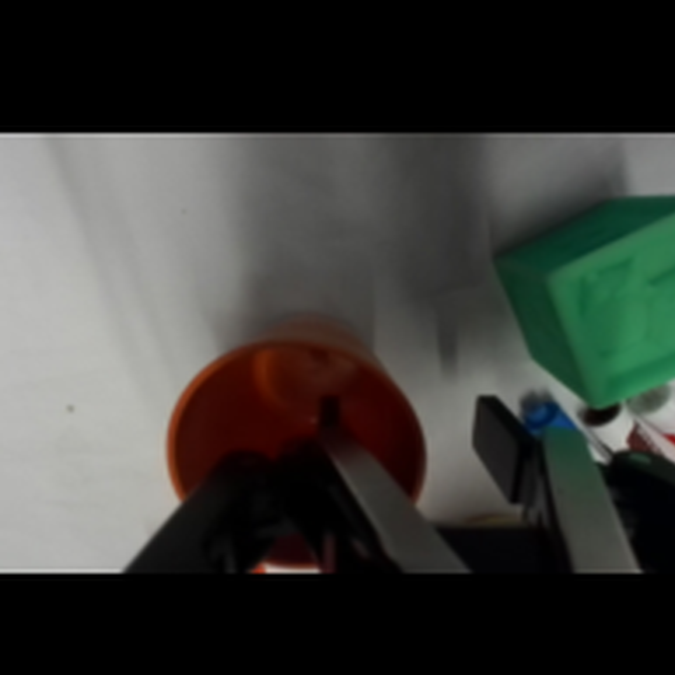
[request] Need the farther of the surface at (543, 299) and the orange cup located at (285, 421) from the camera.
[reply] orange cup located at (285, 421)
[request] For the green block located at (624, 295) and the surface at (431, 302), whose distance to the camera is larger?
[reply] surface at (431, 302)
[request] More than 30 cm between the camera and the surface at (26, 466)?
[reply] Nope
[request] How far away does the surface at (131, 554) sit from the point where this was shot in centimeters?
[reply] 23.5
[request] the camera and the surface at (138, 396) more than 40 cm apart?
[reply] Nope
[request] what is distance of the surface at (491, 218) to the camera
Measure in centimeters.
[reply] 18.7
[request] How far away from the viewer does the surface at (278, 323) sit in centimeters?
[reply] 19.9
